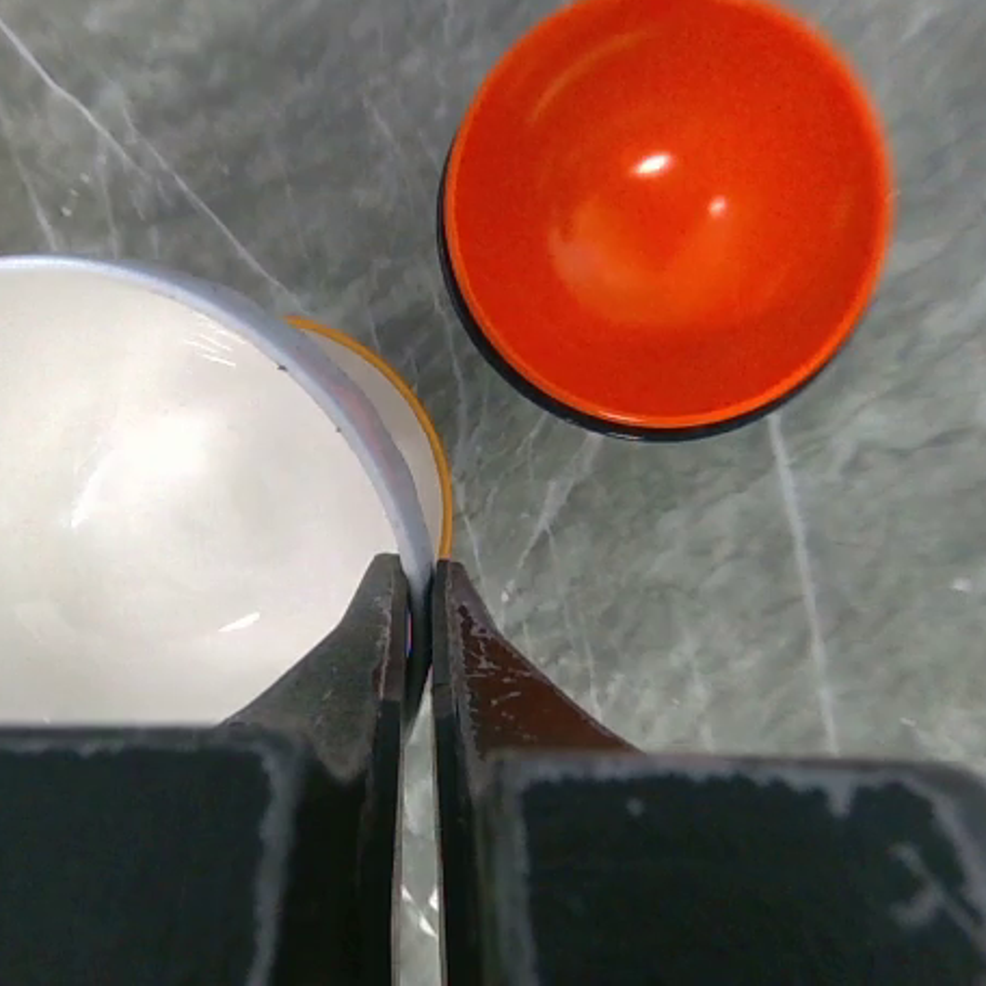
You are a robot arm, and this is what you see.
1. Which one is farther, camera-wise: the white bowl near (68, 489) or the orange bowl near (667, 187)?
orange bowl
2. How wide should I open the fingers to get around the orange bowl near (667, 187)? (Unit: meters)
0.112
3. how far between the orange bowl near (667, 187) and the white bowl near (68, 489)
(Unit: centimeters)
18.0
